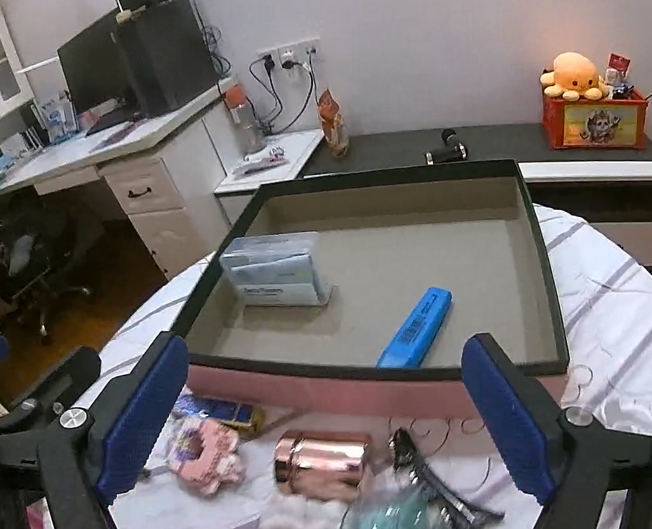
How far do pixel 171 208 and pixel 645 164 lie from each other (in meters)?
1.463

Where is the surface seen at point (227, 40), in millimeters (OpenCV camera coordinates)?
(-373, -838, 1272)

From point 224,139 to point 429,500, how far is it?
1340mm

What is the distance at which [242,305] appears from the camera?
0.369 m

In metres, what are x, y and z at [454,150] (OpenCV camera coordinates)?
(0.374, -0.324, 1.056)

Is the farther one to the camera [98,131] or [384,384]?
[98,131]

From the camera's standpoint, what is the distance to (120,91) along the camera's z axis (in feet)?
4.392

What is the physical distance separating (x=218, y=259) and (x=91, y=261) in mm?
2223

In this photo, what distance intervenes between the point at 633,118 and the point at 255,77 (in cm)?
131.3

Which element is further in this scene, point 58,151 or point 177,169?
point 58,151

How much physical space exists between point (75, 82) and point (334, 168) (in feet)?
4.209

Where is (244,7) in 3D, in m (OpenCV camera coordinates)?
(-0.295, -0.915, 1.165)

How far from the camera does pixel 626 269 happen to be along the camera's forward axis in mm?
267

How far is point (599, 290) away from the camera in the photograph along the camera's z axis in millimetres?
263

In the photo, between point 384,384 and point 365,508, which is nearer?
point 365,508

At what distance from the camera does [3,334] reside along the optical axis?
1.742m

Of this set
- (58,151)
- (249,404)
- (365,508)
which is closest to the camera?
(365,508)

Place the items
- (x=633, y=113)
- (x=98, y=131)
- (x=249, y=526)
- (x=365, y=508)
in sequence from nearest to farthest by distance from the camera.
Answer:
(x=365, y=508)
(x=249, y=526)
(x=633, y=113)
(x=98, y=131)

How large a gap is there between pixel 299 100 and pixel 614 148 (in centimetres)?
110.7

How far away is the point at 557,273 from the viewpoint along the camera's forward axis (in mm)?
291

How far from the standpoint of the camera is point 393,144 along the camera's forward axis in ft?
4.120

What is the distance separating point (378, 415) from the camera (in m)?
0.250

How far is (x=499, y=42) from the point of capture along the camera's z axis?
1.017m
